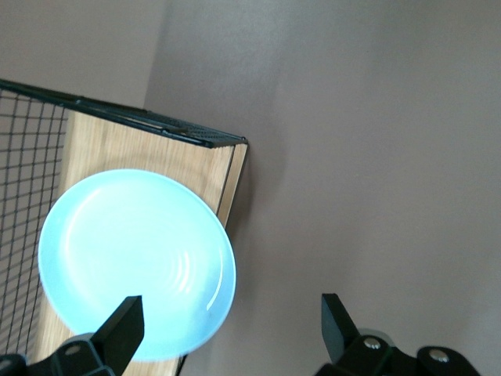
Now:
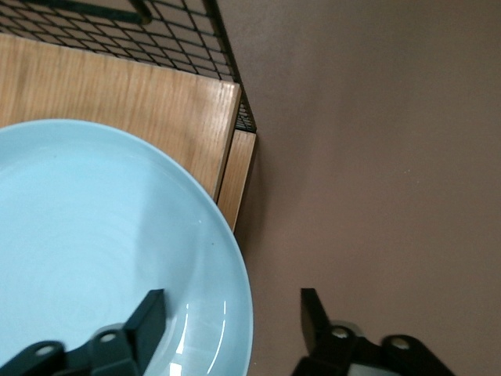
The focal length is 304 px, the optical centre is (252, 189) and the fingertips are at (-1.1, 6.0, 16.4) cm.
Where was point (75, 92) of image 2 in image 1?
[136, 145]
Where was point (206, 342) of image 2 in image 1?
[211, 286]
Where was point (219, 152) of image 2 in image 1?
[220, 185]
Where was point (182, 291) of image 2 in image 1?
[199, 259]
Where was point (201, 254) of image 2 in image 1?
[209, 241]
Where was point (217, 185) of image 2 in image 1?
[218, 203]
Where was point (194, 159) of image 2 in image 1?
[206, 188]
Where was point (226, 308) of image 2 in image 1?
[222, 269]
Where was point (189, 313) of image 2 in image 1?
[202, 270]
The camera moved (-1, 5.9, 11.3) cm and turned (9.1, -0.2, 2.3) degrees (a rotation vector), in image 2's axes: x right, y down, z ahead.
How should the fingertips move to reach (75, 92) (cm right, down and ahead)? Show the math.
In image 1: (136, 145)
Lens distortion: small
With the camera's turn undone = (136, 145) rotated by (-9.1, 0.2, -2.3) degrees = (138, 198)
Disparity in y = 198 - 92 = 106 px
Pixels from centre = 198 - 189 = 9 px
Depth = (focal length · move down - pixels from centre · move ahead) / disparity = (304 · 5.9 - 9 · 11.3) / 106 = (1793.6 - 101.7) / 106 = 1691.9 / 106 = 16.0 cm
Right of the camera = (x - centre x) · depth / focal length = (75 - 252) · 16.0 / 304 = -9.3 cm
Down from the camera = (y - centre y) · depth / focal length = (92 - 189) · 16.0 / 304 = -5.1 cm
From the fingertips = (right, down, depth) - fingertips = (-9.3, -5.1, 16.0) - (-1.1, 6.0, 16.4) = (-8.2, -11.1, -0.4) cm
Between the fingers? no
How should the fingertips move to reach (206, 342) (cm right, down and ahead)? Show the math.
In image 1: (211, 286)
Lens distortion: small
With the camera's turn undone = (211, 286) rotated by (-9.1, 0.2, -2.3) degrees = (215, 344)
Disparity in x = 215 - 206 = 9 px, too small to triangulate
Depth by eye ≈ 14.5 cm
Right of the camera = (x - centre x) · depth / focal length = (206 - 252) · 14.5 / 304 = -2.2 cm
Down from the camera = (y - centre y) · depth / focal length = (342 - 189) · 14.5 / 304 = 7.3 cm
From the fingertips = (right, down, depth) - fingertips = (-2.2, 7.3, 14.5) - (-1.1, 6.0, 16.4) = (-1.1, 1.3, -1.9) cm
Between the fingers? maybe
